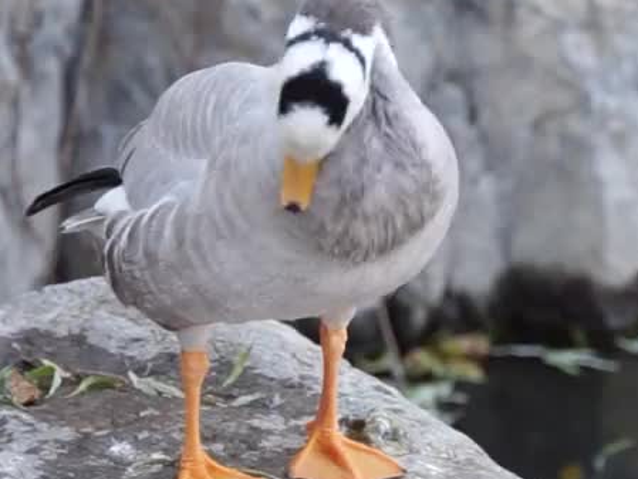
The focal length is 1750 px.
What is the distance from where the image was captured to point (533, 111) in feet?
21.8

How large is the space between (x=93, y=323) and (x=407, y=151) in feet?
3.85

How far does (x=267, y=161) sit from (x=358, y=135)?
0.16m

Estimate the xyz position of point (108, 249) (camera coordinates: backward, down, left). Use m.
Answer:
(-3.25, 0.02, 0.39)

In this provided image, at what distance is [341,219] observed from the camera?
2.89m

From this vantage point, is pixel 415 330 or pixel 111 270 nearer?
pixel 111 270

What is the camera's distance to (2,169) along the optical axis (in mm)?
5840

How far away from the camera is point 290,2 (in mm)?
6315

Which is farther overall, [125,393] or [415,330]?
[415,330]

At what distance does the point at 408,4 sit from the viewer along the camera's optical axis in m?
6.56

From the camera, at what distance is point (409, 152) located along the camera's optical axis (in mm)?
2948

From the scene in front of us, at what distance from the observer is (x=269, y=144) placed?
292cm

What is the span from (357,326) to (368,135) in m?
3.56

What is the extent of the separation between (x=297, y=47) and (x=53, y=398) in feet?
3.61

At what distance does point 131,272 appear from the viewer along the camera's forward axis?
3.17m

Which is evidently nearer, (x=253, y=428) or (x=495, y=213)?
(x=253, y=428)

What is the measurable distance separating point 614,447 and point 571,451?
6.3 inches

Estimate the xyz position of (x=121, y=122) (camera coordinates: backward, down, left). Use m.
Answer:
(-6.32, -0.42, 0.71)

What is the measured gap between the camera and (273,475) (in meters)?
3.39

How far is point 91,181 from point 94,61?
290 centimetres

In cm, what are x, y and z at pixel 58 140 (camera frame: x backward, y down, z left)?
(-608, -34, 90)
